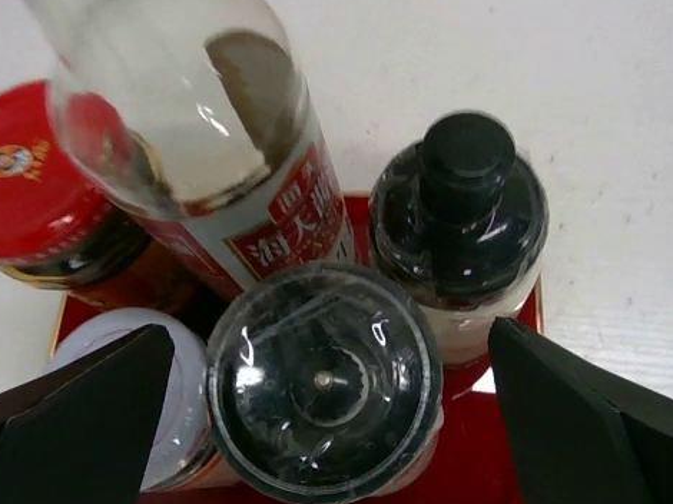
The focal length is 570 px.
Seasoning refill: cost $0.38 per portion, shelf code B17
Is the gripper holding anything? Nothing, its jaws look open
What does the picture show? A close view from above of several bottles and jars grouped in a red container on a white surface, with dark gripper fingers at the lower edges.
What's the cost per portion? $0.38 per portion
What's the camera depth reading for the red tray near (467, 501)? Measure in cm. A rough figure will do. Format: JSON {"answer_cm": 24}
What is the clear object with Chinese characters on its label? It is a glass bottle.
